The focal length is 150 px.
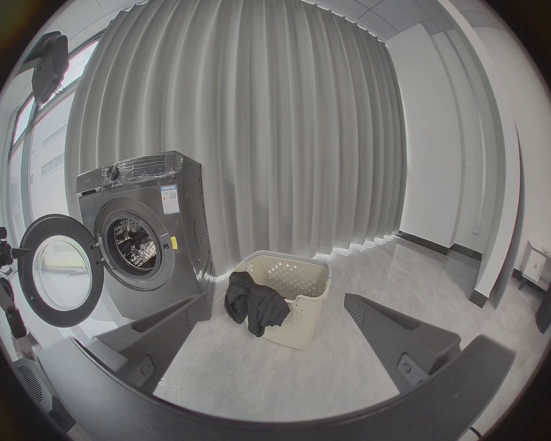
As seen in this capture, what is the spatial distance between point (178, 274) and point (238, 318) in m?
0.33

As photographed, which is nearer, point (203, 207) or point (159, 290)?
point (159, 290)

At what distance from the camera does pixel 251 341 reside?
1.908 feet

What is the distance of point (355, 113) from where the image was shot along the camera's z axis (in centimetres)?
106.7

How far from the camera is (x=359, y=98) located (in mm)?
1066

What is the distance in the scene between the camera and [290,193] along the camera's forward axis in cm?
110.3

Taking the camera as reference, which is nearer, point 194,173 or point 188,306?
point 188,306

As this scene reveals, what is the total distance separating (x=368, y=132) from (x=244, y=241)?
151.8 cm

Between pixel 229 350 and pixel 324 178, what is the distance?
130.1 centimetres

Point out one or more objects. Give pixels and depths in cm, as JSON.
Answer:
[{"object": "garment", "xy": [256, 301], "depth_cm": 47.6}, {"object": "basket", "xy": [298, 282], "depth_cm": 72.2}]

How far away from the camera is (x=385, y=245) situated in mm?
1530

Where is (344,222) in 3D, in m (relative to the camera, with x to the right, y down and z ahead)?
(0.662, 0.016, 1.359)

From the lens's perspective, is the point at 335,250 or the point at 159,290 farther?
the point at 335,250

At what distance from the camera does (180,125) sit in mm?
777

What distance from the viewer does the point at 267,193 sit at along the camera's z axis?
104.4 centimetres

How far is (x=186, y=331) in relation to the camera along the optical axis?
67mm

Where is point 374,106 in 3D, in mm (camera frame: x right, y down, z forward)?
(1030, -1189, 1146)

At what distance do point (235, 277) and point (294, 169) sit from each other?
0.83 metres
